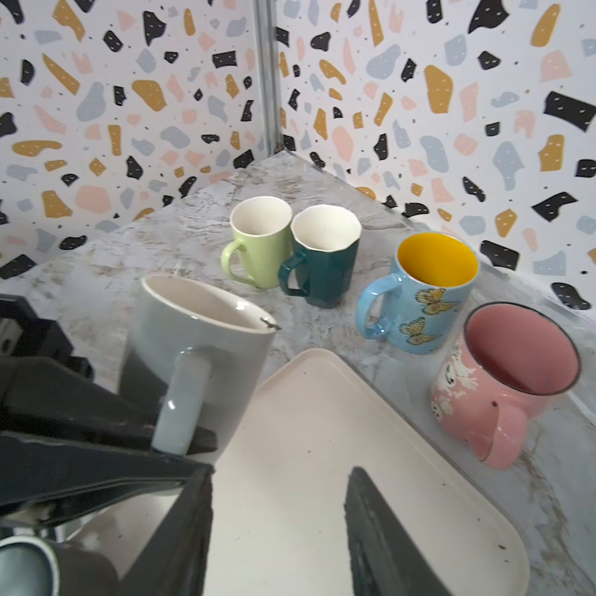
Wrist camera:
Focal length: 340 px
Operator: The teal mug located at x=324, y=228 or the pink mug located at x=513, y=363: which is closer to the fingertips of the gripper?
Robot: pink mug
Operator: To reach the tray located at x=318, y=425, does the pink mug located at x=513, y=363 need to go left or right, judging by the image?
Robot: left
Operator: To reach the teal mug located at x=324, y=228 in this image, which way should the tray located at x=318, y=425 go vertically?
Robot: up
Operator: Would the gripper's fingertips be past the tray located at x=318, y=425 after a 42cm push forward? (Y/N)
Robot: Y
